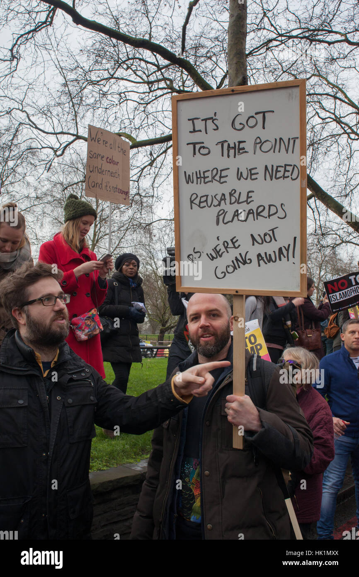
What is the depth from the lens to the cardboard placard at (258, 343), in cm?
344.5
